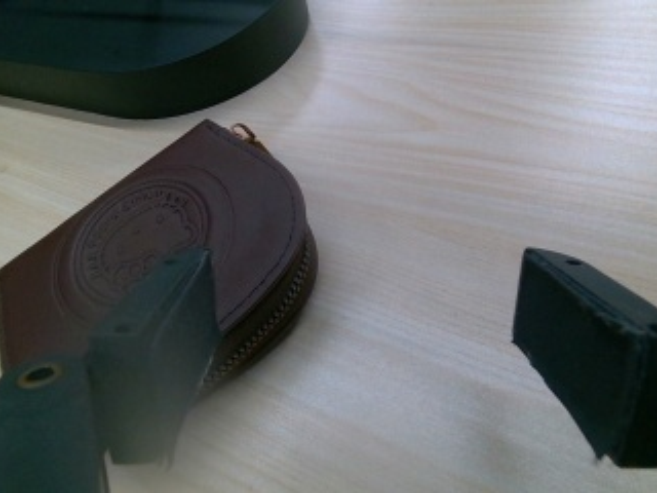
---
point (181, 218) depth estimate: 150 millimetres
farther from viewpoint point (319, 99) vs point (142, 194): Point (319, 99)
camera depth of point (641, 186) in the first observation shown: 168 millimetres
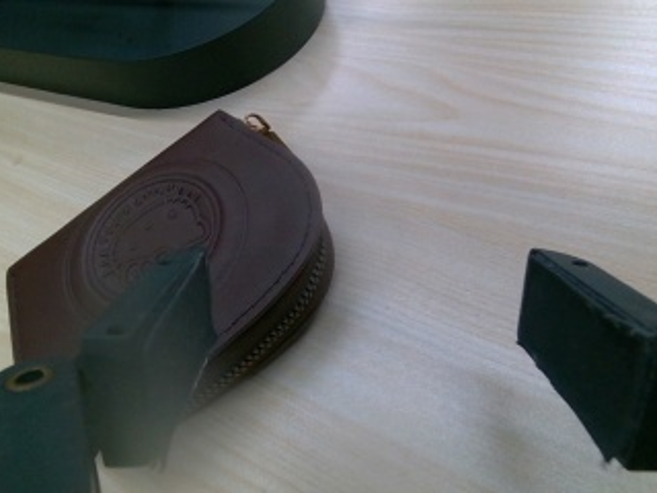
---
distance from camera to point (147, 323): 68 millimetres
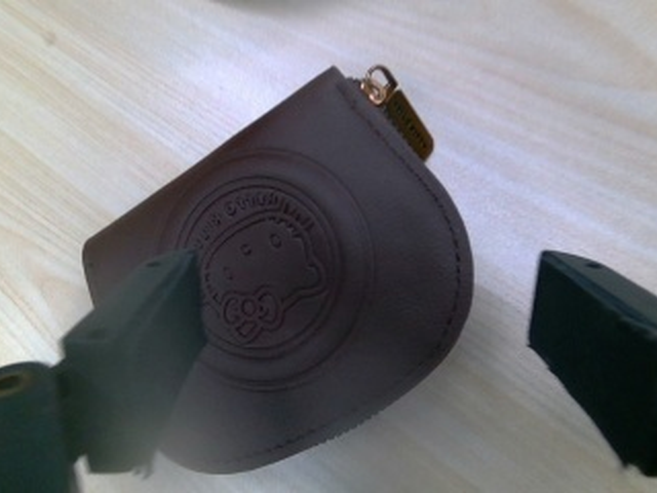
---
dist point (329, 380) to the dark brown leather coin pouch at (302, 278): 27 millimetres
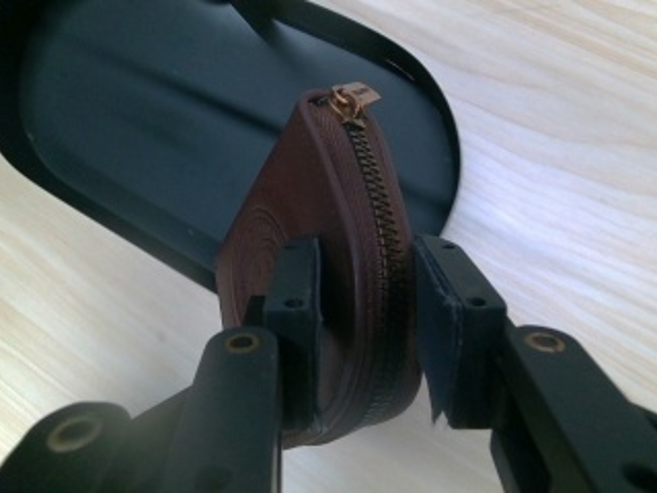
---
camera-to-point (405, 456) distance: 237 millimetres
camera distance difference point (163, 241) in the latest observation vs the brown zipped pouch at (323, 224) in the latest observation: 150 millimetres
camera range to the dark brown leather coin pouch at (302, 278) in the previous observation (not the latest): 117 millimetres
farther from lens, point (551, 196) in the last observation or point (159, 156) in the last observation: Point (159, 156) in the last observation
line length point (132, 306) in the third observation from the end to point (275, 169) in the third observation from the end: 85 millimetres
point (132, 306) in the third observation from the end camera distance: 72 millimetres
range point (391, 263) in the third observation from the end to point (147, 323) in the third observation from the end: 105 millimetres
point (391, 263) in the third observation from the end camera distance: 160 millimetres
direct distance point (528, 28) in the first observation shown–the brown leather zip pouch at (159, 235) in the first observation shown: 211 millimetres
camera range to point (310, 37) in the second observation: 243 millimetres
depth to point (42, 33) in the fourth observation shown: 288 millimetres
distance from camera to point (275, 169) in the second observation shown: 147 millimetres
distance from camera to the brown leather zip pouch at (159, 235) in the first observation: 148 millimetres
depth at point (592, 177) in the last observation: 222 millimetres
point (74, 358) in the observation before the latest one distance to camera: 64 millimetres
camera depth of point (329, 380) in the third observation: 114 millimetres
